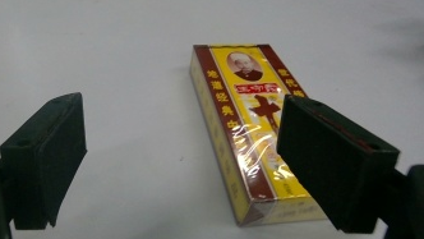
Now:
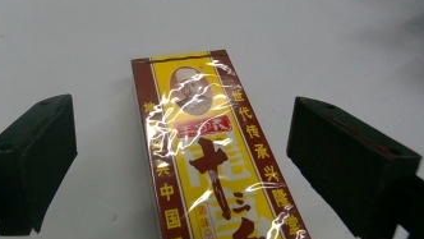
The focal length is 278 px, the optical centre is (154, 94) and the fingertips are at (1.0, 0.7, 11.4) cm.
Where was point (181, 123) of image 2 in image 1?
[239, 85]
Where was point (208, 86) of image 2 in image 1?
[258, 64]
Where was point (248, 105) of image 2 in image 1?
[292, 78]
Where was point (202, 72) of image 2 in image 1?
[252, 56]
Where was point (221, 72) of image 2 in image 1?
[267, 57]
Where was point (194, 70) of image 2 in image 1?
[245, 54]
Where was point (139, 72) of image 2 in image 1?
[201, 53]
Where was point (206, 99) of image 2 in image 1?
[257, 72]
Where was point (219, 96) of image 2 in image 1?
[267, 71]
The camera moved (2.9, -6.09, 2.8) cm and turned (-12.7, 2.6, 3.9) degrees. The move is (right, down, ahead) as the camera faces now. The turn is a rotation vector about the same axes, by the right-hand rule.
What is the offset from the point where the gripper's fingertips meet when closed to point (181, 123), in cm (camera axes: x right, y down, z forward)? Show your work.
Same point in image 1: (239, 85)
Lens distortion: small
Corrected for the turn = (239, 85) rotated by (12.7, -2.6, -3.9) degrees = (225, 17)
Disparity in y = 17 - 123 = -106 px
Pixels from centre = 17 - 94 = -77 px
Depth = (focal length × move down - pixels from centre × move ahead) / disparity = (278 × (-6.09) - (-77) × 2.8) / (-106) = (-1693.02 - (-215.6)) / (-106) = -1477.42 / (-106) = 13.9 cm
Right of the camera = (x - centre x) × depth / focal length = (181 - 154) × 13.9 / 278 = 1.4 cm
Down from the camera = (y - centre y) × depth / focal length = (123 - 94) × 13.9 / 278 = 1.5 cm
From the fingertips = (right, down, depth) - fingertips = (1.4, 1.5, 13.9) - (1.0, 0.7, 11.4) = (0.4, 0.8, 2.5) cm
Between the fingers? no
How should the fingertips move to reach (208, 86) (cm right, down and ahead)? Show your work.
Same point in image 1: (258, 64)
Lens distortion: small
Corrected for the turn = (258, 64) rotated by (12.7, -2.6, -3.9) degrees = (244, -7)
Disparity in y = -7 - 86 = -93 px
Pixels from centre = -7 - 94 = -101 px
Depth = (focal length × move down - pixels from centre × move ahead) / disparity = (278 × (-6.09) - (-101) × 2.8) / (-93) = (-1693.02 - (-282.8)) / (-93) = -1410.22 / (-93) = 15.2 cm
Right of the camera = (x - centre x) × depth / focal length = (208 - 154) × 15.2 / 278 = 3.0 cm
Down from the camera = (y - centre y) × depth / focal length = (86 - 94) × 15.2 / 278 = -0.4 cm
From the fingertips = (right, down, depth) - fingertips = (3.0, -0.4, 15.2) - (1.0, 0.7, 11.4) = (2.0, -1.1, 3.8) cm
Between the fingers? no
